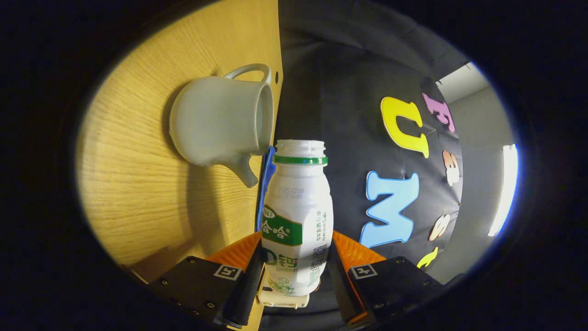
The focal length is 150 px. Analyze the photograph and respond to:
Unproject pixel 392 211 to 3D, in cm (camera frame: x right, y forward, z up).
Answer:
(38.9, 46.7, -19.2)

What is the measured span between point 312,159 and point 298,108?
20.56 inches

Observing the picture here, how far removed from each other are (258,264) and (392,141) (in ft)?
2.095

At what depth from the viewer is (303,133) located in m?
0.525

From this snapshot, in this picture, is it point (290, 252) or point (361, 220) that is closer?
point (290, 252)

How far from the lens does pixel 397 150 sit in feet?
1.635

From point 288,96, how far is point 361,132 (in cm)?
34.0

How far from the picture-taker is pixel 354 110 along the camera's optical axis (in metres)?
0.525

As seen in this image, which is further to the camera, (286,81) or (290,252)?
(286,81)

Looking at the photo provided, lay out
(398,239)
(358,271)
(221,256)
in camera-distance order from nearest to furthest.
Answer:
(358,271) < (221,256) < (398,239)

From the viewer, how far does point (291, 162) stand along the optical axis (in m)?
0.092

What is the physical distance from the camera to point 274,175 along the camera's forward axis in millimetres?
102

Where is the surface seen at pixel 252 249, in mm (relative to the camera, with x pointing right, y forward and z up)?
(-35, 99, -74)

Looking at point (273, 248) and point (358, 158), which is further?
point (358, 158)

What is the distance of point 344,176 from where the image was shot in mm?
491

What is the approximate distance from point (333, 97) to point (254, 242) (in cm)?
62.5

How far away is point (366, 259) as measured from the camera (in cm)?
7.8

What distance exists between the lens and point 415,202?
476mm

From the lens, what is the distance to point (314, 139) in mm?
517

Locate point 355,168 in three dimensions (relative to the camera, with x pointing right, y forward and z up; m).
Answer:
(0.217, 0.493, 0.004)

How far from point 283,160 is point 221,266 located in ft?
0.294

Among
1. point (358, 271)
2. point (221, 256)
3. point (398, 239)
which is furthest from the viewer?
point (398, 239)

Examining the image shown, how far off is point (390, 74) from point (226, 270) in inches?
37.34
